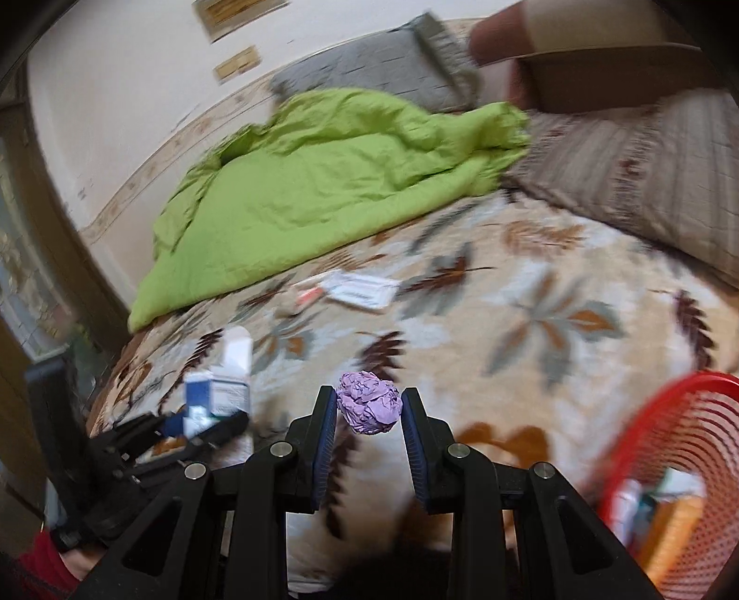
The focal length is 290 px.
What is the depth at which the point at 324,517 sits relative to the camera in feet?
0.611

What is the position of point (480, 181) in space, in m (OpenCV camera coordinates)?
(0.251, -0.273, 0.579)

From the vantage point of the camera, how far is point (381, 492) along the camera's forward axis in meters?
0.190

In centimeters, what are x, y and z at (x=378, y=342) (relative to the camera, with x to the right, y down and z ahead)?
(1.1, 5.0, 33.7)

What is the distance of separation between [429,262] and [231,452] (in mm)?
378

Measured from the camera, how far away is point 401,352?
30.7 cm

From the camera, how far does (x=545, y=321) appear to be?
25.3 centimetres

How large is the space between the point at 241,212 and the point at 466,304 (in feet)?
2.075

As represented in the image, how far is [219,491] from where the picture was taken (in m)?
0.059

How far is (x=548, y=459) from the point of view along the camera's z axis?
6.31 inches

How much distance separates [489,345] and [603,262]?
20.2cm

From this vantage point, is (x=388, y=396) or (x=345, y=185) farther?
(x=345, y=185)

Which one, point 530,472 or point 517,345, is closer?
point 530,472

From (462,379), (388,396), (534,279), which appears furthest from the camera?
(534,279)

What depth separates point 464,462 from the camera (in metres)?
0.071

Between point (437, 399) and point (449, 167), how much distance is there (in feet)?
1.748

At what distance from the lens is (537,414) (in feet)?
0.617

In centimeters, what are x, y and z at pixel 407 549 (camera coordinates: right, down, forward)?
(3.0, 18.4, 15.2)

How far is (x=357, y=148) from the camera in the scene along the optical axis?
683 millimetres

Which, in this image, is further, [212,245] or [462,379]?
[212,245]

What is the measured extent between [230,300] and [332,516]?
1.940ft

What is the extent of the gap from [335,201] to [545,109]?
0.689 meters

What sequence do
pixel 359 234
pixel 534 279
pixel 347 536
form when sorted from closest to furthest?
pixel 347 536 < pixel 534 279 < pixel 359 234
